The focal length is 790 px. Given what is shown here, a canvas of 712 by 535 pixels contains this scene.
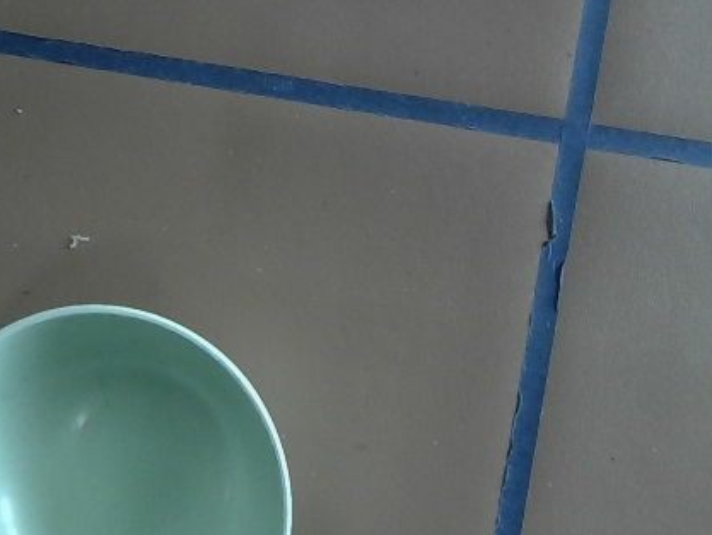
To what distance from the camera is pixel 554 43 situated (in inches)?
12.30

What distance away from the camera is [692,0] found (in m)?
0.311

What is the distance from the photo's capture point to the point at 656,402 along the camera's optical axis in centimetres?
31.7

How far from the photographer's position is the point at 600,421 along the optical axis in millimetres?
317

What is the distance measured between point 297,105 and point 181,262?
7.9 centimetres

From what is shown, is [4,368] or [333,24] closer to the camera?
[4,368]

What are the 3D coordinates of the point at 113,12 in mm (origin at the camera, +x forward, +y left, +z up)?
(315, 100, 105)

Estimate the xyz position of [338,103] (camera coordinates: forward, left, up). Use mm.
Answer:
(315, 7, 66)

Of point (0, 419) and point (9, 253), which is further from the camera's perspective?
point (9, 253)

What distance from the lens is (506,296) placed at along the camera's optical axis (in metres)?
0.316

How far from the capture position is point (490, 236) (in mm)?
316

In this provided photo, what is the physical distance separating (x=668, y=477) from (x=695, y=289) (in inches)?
2.89

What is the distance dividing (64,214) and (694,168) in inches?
9.96

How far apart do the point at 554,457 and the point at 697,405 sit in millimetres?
59

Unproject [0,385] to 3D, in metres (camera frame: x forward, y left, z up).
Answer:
(0.288, 0.130, -0.043)

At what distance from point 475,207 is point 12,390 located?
0.190m

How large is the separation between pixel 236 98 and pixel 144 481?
156 millimetres

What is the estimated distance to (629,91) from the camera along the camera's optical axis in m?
0.312

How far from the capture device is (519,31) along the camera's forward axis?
312mm

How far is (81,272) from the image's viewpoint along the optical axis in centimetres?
32.1
